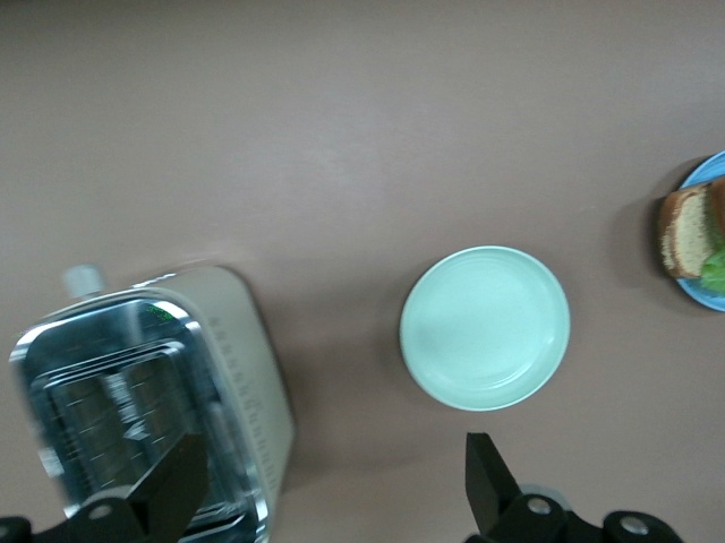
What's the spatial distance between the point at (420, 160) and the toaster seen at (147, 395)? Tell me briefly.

Estimated: 36.5 cm.

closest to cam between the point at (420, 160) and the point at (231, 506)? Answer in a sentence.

The point at (231, 506) is the nearer one.

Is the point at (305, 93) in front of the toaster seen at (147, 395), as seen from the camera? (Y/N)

N

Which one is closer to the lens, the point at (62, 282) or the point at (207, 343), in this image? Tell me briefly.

The point at (207, 343), it seems.

